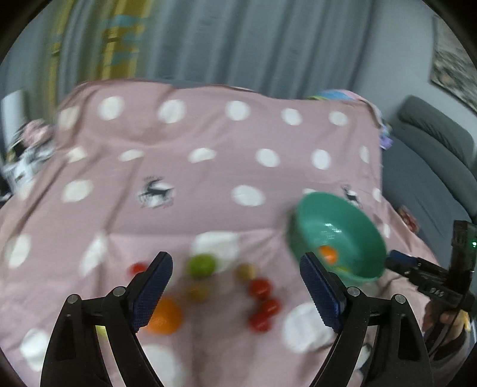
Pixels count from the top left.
How wide should I open the fingers to get around the green apple at 201,265?
4.2cm
Who's closer to the camera, the bowl at 352,220 or the green apple at 201,265?
The green apple
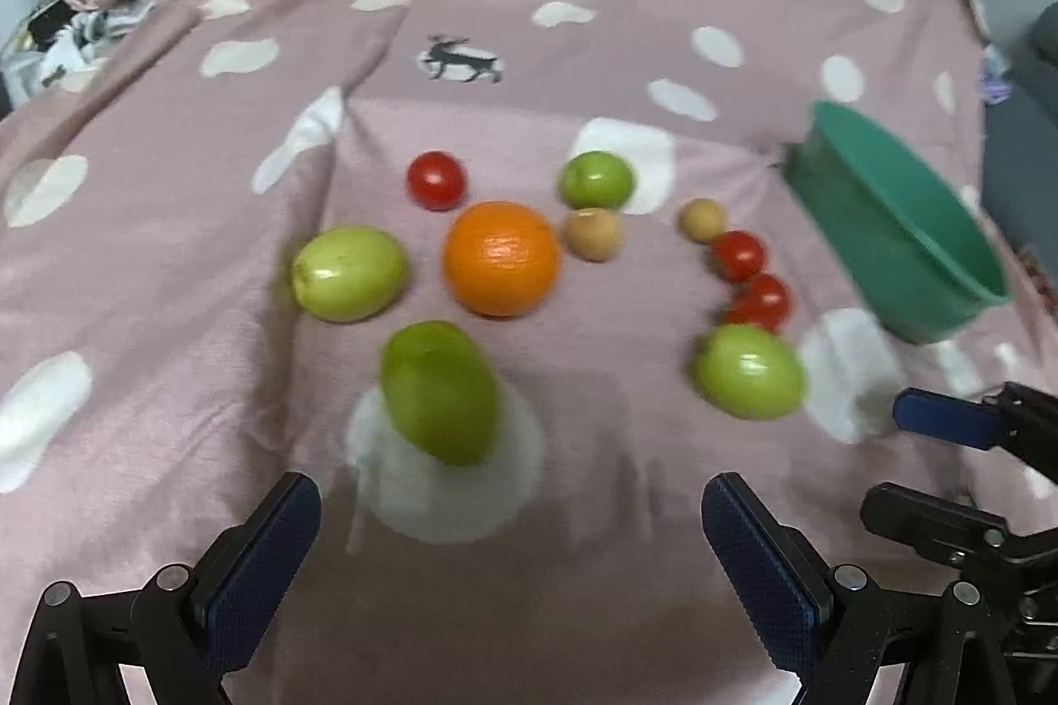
How wide should I open the fingers to get around the orange at 500,258?
4.5cm
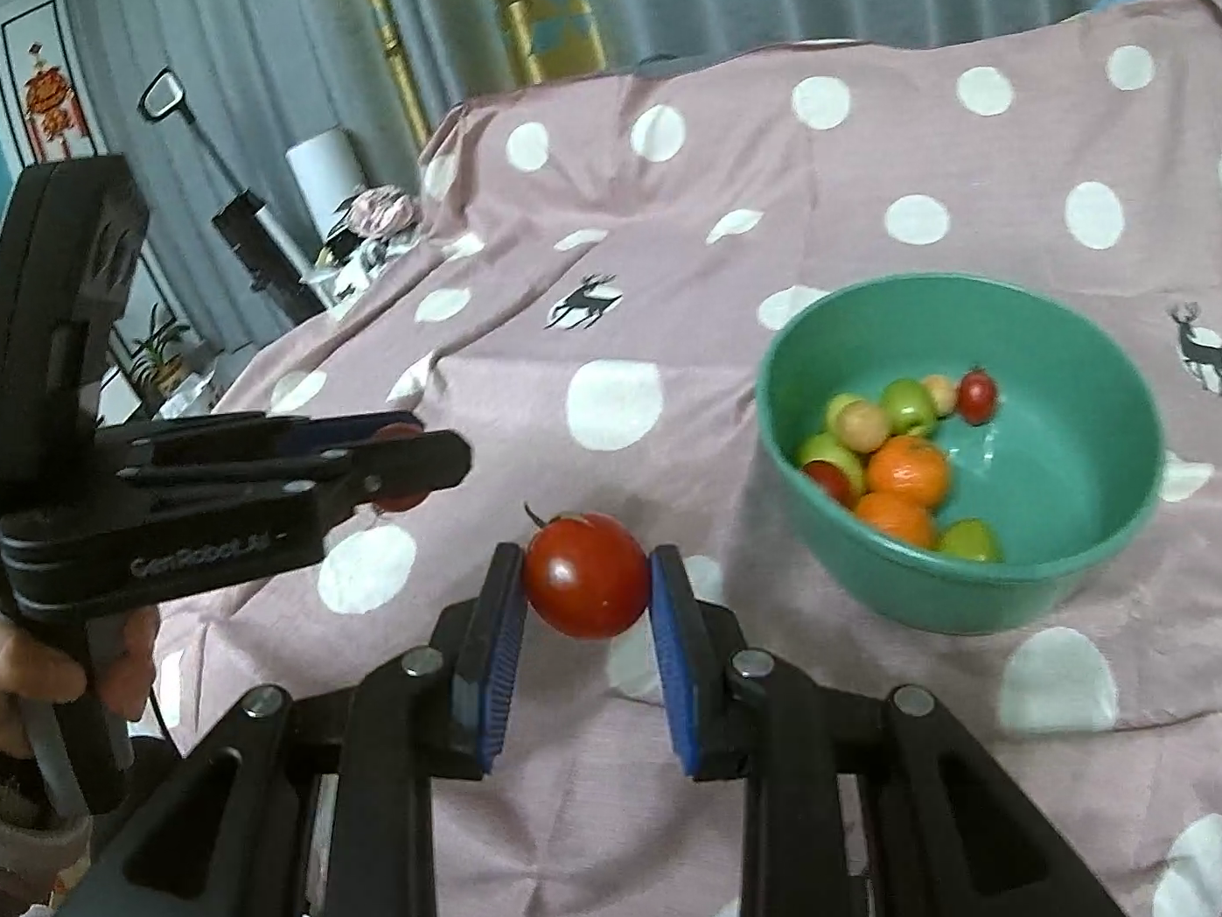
How wide should I open the fingers to get around the bright red tomato at 587,587?
2.7cm
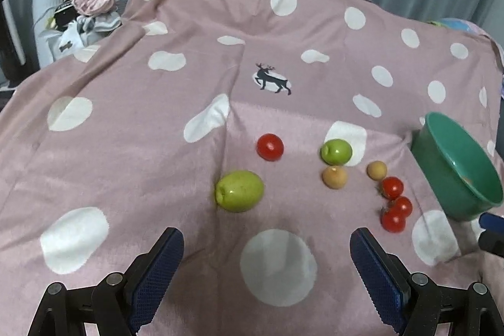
How wide should I open the fingers to get around the lone tomato at 269,147?
3.1cm
